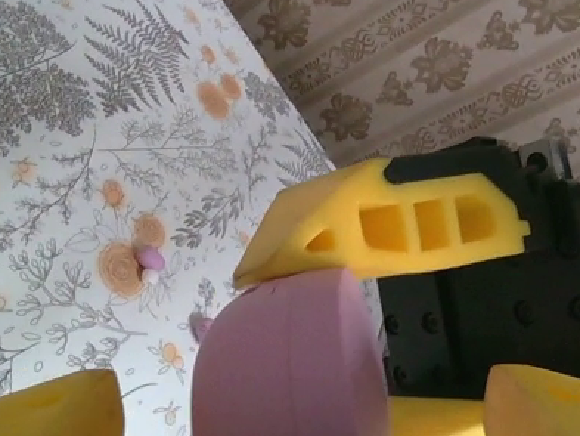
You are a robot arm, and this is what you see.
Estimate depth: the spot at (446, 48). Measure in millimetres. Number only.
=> 644
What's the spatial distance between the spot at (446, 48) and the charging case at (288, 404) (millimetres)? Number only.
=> 623
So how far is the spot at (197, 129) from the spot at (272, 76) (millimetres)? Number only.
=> 180
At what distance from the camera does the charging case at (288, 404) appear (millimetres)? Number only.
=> 90
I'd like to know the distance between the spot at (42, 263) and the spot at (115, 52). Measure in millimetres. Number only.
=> 201
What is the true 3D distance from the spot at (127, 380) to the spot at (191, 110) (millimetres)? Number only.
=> 250
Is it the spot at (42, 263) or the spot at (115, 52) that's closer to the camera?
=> spot at (42, 263)
